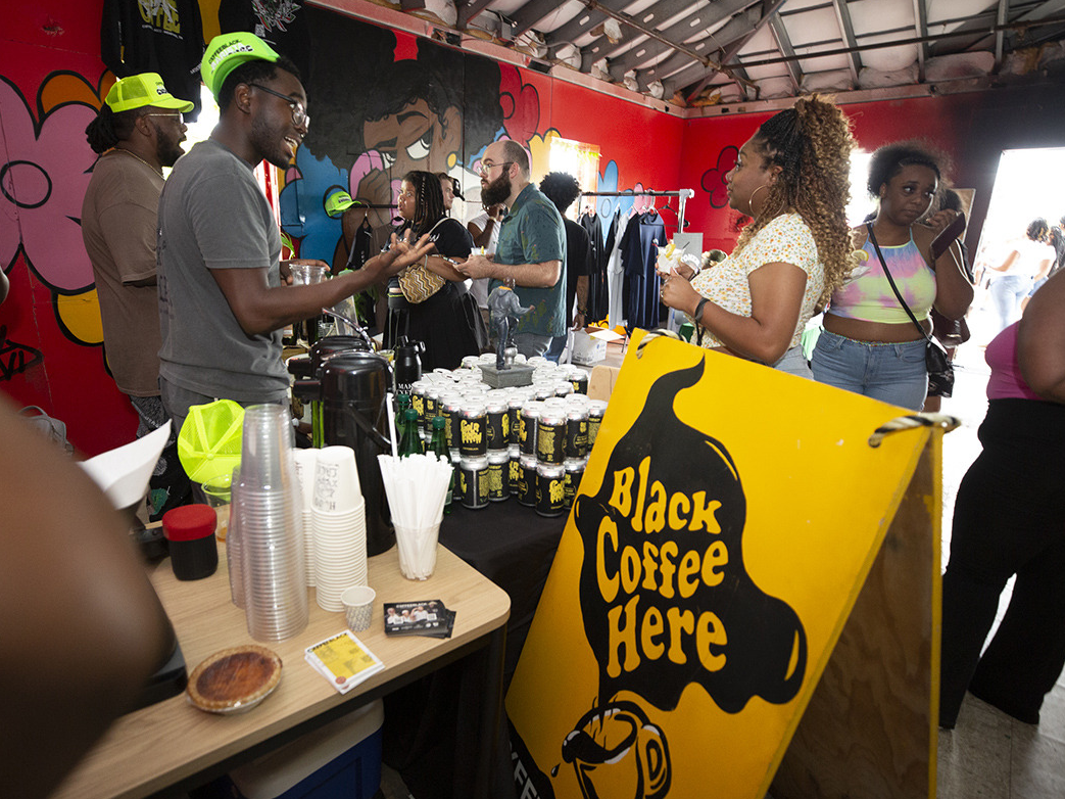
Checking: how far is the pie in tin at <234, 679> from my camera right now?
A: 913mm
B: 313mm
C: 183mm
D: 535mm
A
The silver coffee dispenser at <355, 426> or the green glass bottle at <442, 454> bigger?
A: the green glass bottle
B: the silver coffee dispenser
B
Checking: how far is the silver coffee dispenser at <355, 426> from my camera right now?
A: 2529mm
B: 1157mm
B
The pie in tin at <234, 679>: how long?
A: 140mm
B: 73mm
A
